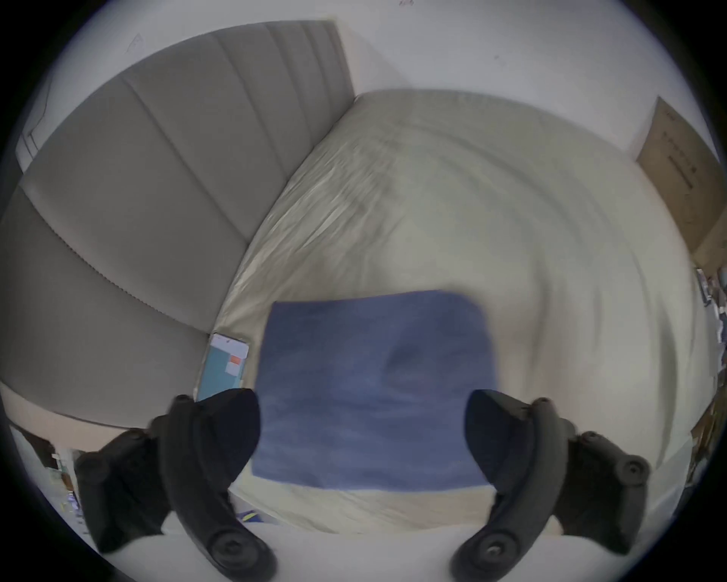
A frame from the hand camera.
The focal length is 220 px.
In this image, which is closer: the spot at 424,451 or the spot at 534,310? The spot at 424,451.
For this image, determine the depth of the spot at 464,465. 142 millimetres.
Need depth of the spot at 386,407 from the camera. 183 millimetres.
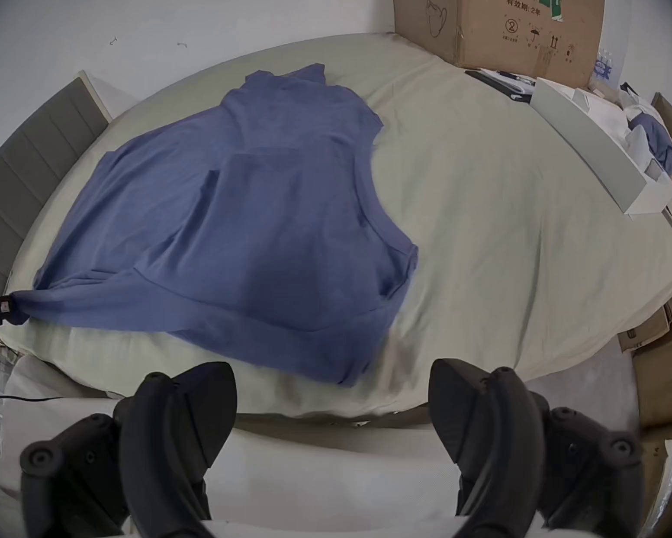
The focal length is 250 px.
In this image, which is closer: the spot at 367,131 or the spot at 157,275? The spot at 157,275.
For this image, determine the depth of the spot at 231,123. 312 millimetres.
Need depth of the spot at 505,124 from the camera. 268 millimetres.
